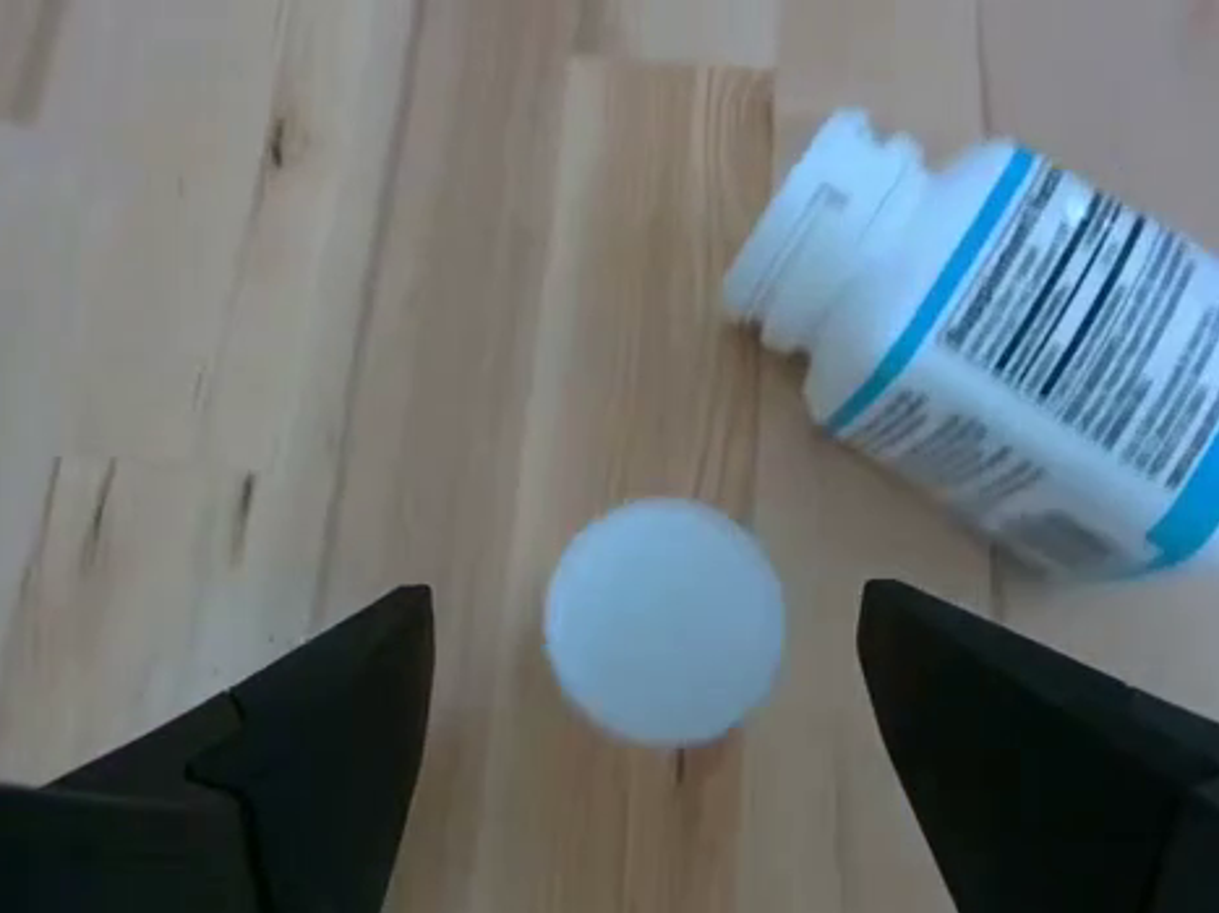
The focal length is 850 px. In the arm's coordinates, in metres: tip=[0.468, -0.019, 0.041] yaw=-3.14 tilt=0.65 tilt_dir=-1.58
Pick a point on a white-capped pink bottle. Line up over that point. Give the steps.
White-capped pink bottle: at (664, 619)
Going straight down, the gripper lands at: (647, 623)
Offset right in the image: about 0.000 m
Offset up in the image: about -0.002 m
Image right, in the arm's axes = (cos(yaw), sin(yaw)) = (cos(-3.14), sin(-3.14)) = (-1.000, -0.002)
Image up, in the arm's axes = (-sin(yaw), cos(yaw)) = (0.002, -1.000)
Move = offset right * image right + offset up * image up = 0.000 * (-1.000, -0.002) + (-0.002) * (0.002, -1.000) = (0.000, 0.002) m
Goal = tip + move = (0.468, -0.019) + (0.000, 0.002) = (0.468, -0.017) m
Length of the move = sqrt(0.000^2 + 0.002^2) = 0.002 m
Already lined up (within 0.02 m)? 0.002 < 0.02, so yes
